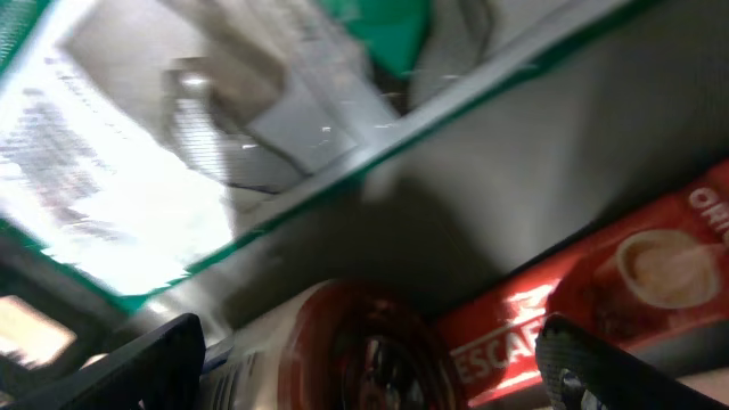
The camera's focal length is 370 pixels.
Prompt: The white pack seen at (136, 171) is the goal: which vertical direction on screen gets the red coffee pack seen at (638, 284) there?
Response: Up.

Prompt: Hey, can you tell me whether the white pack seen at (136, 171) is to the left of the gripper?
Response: Yep.

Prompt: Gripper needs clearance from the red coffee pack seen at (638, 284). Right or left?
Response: Left.

